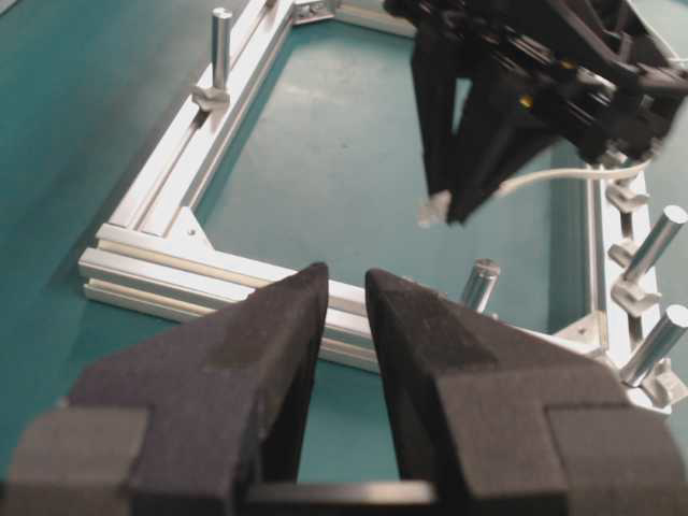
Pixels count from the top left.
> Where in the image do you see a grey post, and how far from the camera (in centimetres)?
(x=478, y=284), 30.7 centimeters
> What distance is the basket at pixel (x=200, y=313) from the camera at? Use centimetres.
I can't find the basket in this picture.
